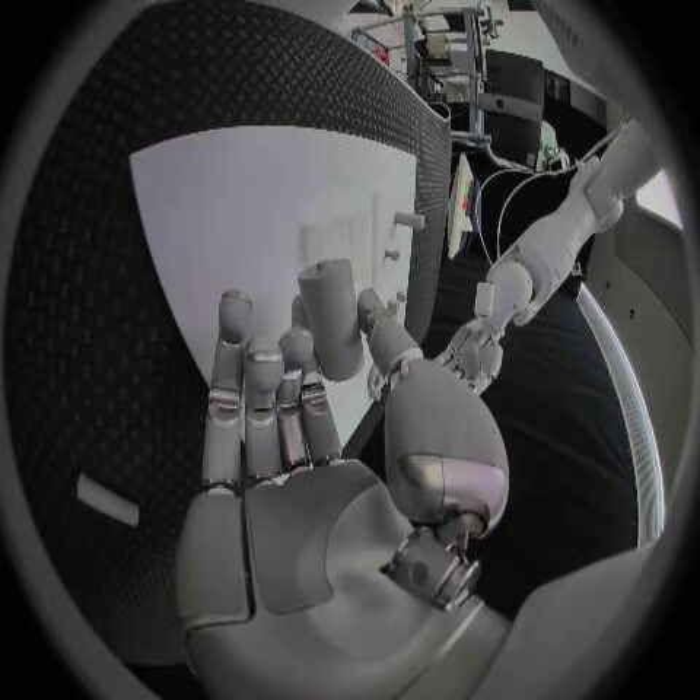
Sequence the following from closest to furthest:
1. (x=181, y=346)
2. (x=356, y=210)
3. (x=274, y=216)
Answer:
1. (x=181, y=346)
2. (x=274, y=216)
3. (x=356, y=210)

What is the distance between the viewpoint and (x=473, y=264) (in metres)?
1.82

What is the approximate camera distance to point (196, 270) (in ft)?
0.30

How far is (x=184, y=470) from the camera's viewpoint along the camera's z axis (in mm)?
116

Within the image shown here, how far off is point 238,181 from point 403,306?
0.36 m

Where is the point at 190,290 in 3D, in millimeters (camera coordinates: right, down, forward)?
(-92, -28, 94)

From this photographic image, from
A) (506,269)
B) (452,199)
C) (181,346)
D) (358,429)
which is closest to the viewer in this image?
(181,346)

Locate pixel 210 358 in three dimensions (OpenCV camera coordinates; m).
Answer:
(-0.092, 0.005, 0.117)

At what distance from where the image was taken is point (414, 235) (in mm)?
348

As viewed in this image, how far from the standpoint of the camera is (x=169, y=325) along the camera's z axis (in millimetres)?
91

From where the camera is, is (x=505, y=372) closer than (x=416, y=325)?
No

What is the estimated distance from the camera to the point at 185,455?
0.12 metres

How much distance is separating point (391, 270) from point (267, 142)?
0.24 metres

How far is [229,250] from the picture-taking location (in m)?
0.11

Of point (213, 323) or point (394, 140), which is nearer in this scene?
point (213, 323)

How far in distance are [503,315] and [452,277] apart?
1.74 m

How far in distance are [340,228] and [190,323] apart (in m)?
0.15

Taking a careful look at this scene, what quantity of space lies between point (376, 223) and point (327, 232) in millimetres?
91

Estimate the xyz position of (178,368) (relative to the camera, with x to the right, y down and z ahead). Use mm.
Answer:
(-109, 10, 101)

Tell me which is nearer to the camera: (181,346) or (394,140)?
(181,346)

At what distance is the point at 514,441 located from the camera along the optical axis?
75.4 centimetres

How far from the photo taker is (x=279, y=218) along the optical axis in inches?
5.01

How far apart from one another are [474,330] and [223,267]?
15.70 inches
